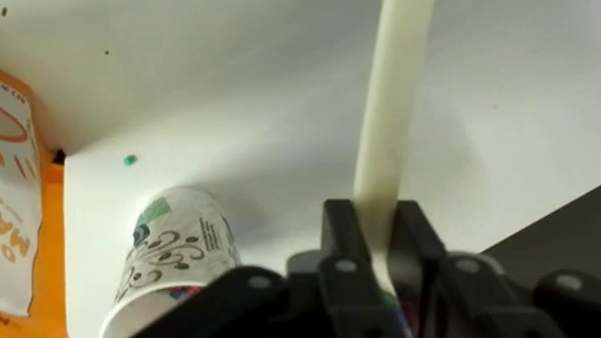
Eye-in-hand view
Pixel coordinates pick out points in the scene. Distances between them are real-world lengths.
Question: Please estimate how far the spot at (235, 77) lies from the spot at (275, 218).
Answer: I'd say 107 mm.

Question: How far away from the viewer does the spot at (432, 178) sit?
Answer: The depth is 427 mm.

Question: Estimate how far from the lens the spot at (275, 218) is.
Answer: The depth is 417 mm.

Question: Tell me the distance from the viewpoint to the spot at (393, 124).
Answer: Roughly 153 mm.

